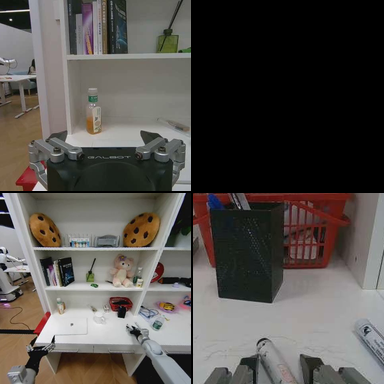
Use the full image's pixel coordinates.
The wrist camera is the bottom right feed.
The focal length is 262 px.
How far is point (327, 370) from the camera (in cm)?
16.0
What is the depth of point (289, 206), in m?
0.36
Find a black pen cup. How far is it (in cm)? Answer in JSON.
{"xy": [247, 252], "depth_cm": 29.5}
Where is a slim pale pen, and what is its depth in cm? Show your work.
Pixel: (272, 361)
Edges: (265, 370), (283, 359)
Size in pixels = sqrt((283 - 265)^2 + (370 - 359)^2) = 21 px
Actual size: about 1.8 cm
Depth = focal length * actual size / size in pixels = 262 * 1.8 / 21 = 22.5 cm
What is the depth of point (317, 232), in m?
0.40
